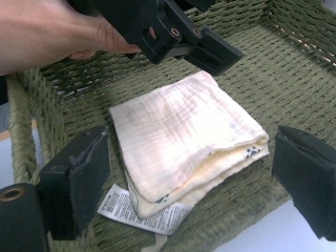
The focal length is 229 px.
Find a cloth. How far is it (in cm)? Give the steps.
Location: (186, 130)
Opposite edges: (124, 168), (249, 116)
Size in the image = √((249 − 124)² + (168 − 116)²) = 135 px
Actual size ≈ 13.6 cm
Depth = focal length × actual size / size in the image = 229 × 13.6 / 135 = 23.1 cm
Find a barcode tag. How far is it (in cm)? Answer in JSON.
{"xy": [160, 218], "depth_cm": 20.7}
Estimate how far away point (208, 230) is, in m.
0.104
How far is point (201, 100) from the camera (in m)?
0.254
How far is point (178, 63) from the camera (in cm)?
34.5
